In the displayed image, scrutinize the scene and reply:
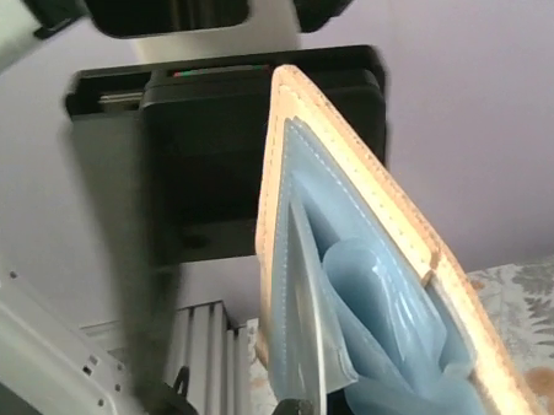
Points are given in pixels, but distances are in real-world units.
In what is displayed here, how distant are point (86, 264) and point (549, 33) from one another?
2.146 ft

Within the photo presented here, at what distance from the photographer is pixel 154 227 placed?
138mm

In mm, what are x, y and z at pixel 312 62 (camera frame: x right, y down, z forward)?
(11, -45, 166)

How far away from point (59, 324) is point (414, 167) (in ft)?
1.530

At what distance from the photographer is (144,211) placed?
0.448ft

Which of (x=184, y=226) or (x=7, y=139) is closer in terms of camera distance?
(x=184, y=226)

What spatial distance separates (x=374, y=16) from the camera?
1.932 ft

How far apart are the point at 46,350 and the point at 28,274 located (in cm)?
38.7

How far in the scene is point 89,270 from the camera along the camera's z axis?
733mm

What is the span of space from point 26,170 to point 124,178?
1.898 feet

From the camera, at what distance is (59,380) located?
385 millimetres

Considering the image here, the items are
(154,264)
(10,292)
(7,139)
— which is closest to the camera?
(154,264)

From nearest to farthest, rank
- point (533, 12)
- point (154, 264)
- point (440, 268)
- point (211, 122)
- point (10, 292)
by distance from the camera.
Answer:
point (440, 268)
point (154, 264)
point (211, 122)
point (10, 292)
point (533, 12)

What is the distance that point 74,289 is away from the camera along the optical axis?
2.450 ft

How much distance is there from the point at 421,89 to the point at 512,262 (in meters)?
0.320

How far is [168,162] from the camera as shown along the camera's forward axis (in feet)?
0.532

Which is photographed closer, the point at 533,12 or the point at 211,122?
the point at 211,122

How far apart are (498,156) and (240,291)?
1.321 ft

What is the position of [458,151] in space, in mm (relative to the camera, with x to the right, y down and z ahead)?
(237, -72, 677)

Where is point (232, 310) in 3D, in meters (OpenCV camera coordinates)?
(-0.064, 0.152, 0.781)

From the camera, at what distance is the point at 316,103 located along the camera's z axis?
9.5 cm

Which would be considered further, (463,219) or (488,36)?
(463,219)

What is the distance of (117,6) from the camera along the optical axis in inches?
5.49
